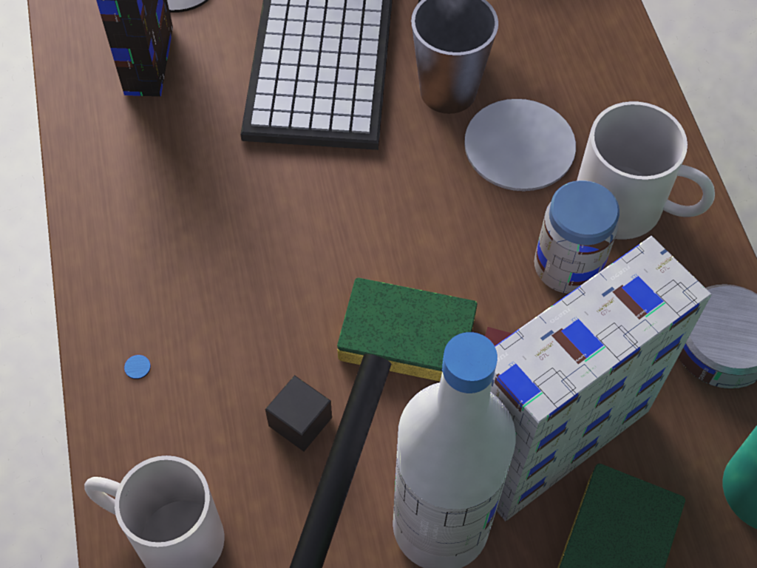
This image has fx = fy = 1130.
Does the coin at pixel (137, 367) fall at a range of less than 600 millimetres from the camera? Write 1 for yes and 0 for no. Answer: 0
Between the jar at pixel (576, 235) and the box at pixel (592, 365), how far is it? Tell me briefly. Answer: Somewhere around 200 millimetres.
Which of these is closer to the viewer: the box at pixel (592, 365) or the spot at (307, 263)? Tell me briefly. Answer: That's the box at pixel (592, 365).
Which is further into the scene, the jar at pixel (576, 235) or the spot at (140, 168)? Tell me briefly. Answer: The spot at (140, 168) sits farther back.
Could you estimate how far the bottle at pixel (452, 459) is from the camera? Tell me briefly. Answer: Close to 697 millimetres.
